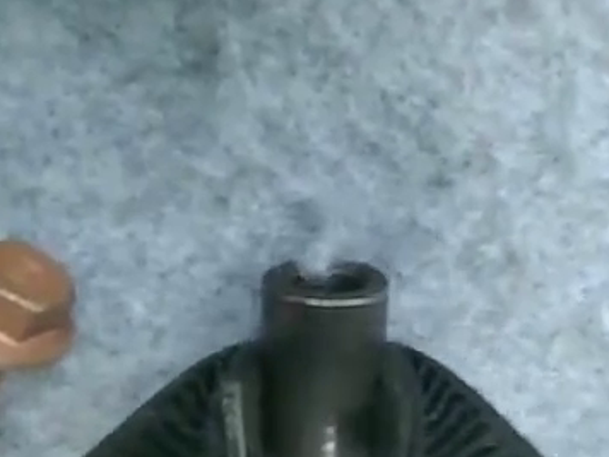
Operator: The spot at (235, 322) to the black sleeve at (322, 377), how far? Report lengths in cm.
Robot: 2.4 centimeters.
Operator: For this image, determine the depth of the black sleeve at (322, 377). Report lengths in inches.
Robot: 4.3 inches.
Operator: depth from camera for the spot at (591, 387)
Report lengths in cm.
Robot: 12.8 centimeters.
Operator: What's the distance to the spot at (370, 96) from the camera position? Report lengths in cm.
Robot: 11.7 centimeters.
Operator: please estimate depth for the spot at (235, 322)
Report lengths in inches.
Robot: 5.1 inches.
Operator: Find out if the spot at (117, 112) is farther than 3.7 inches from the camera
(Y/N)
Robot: Y.
